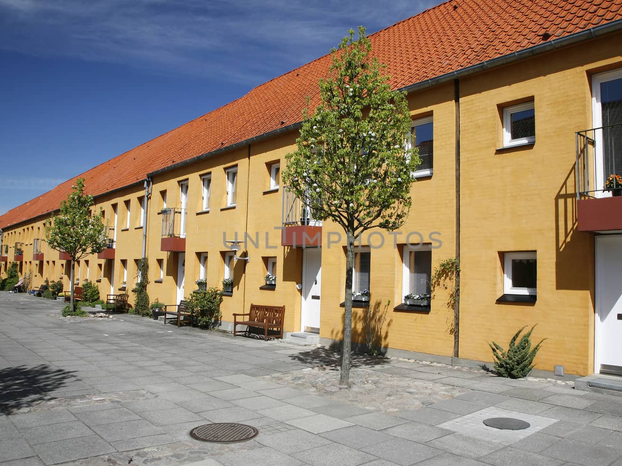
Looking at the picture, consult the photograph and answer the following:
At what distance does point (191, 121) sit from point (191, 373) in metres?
20.3

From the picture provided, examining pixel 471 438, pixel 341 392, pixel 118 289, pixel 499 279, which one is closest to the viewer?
pixel 471 438

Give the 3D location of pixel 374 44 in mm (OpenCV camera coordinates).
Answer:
(1967, -5826, 15649)

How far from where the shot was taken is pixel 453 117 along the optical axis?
10416 millimetres

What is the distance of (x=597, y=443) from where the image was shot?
5.30 m

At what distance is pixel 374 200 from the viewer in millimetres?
7995

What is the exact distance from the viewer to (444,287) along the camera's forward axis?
10.2m

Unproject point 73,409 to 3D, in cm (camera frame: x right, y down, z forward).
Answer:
(-310, 230, 670)

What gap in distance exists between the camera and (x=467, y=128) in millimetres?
10100

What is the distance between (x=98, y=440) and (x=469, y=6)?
1299cm

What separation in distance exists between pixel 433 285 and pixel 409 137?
10.7 ft

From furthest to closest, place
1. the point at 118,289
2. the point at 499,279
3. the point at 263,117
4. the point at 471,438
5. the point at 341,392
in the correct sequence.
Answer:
the point at 118,289 > the point at 263,117 > the point at 499,279 > the point at 341,392 > the point at 471,438

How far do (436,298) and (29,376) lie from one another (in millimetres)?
7562

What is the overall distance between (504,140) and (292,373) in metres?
6.02

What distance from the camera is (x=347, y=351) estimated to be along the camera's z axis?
8.36 meters

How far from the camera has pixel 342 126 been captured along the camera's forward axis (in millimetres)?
8081

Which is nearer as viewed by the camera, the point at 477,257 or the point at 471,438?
the point at 471,438

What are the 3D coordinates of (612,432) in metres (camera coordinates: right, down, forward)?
(3.47, 2.30, 5.67)

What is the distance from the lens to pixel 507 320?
9.07 metres

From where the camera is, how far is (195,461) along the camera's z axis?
4.87 metres

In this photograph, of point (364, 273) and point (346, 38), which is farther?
point (364, 273)

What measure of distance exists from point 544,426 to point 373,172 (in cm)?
435

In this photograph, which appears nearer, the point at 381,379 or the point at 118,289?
the point at 381,379
